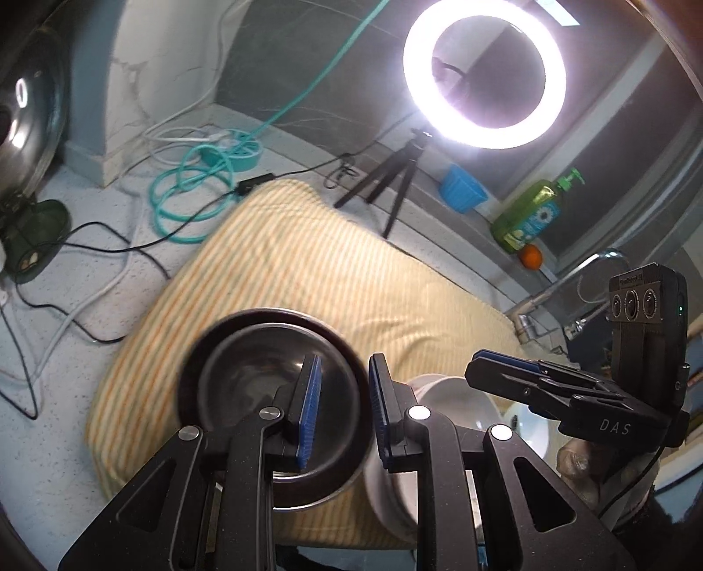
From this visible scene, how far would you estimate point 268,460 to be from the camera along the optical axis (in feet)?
0.209

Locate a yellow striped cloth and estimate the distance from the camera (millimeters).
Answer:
(308, 272), 320 millimeters

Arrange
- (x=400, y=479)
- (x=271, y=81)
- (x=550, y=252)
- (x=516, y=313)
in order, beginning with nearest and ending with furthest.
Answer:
(x=400, y=479), (x=271, y=81), (x=516, y=313), (x=550, y=252)

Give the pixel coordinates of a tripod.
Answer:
[483, 75]

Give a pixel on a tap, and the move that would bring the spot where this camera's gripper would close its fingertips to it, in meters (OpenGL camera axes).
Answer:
(542, 296), offset (0.400, 0.024, -0.317)

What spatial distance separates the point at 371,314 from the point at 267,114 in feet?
1.461

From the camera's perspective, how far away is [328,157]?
1.621ft

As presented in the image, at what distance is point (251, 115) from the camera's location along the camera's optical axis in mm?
448

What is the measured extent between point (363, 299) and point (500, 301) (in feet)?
1.512

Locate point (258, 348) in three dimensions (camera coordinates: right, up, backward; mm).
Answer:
(-62, -40, -179)

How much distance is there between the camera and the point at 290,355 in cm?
19.0

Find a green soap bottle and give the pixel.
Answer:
(531, 215)

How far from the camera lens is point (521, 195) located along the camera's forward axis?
1.705ft

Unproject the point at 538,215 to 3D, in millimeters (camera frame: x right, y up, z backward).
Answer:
(432, 170, -483)

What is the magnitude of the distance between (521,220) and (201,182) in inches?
25.38

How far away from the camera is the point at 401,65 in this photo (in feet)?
1.098

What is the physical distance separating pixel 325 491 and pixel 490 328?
42.4cm

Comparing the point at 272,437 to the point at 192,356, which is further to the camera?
the point at 192,356

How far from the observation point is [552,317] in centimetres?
66.7

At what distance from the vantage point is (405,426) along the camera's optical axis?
0.074 m

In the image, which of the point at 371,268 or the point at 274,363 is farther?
the point at 371,268
